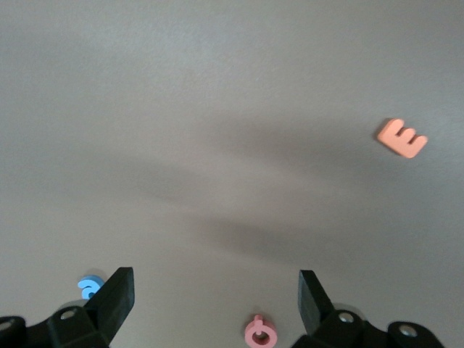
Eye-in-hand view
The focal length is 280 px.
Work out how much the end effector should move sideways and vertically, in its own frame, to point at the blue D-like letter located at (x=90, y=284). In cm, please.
Left: 13.7 centimeters and down: 5.8 centimeters.
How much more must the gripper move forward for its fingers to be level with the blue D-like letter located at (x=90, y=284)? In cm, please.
11.7 centimeters.
